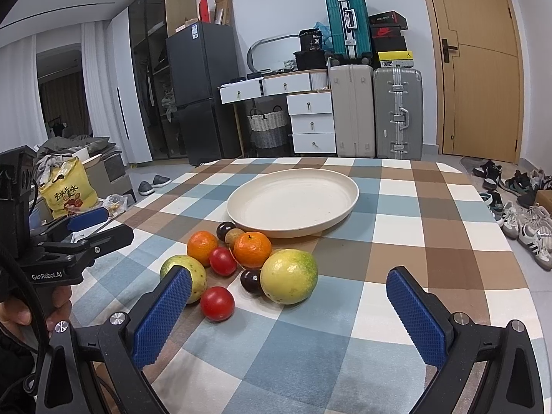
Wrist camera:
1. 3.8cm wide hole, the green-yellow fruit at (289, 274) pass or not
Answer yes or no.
no
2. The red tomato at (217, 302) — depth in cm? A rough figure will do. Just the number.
20
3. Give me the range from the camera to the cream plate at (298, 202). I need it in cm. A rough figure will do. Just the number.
40
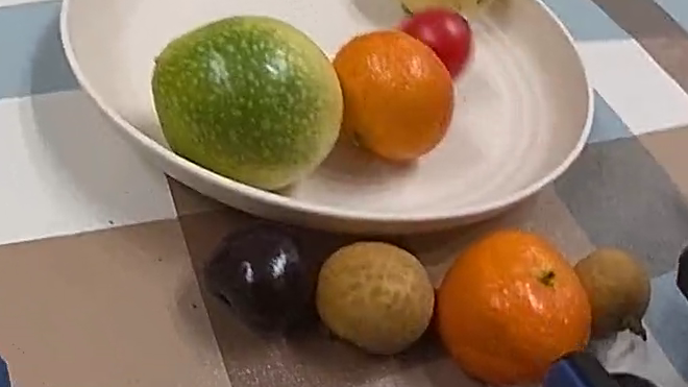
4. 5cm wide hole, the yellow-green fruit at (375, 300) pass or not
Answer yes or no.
yes
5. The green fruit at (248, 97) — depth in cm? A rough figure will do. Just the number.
19
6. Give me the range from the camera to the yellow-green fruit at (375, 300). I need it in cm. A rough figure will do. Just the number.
17
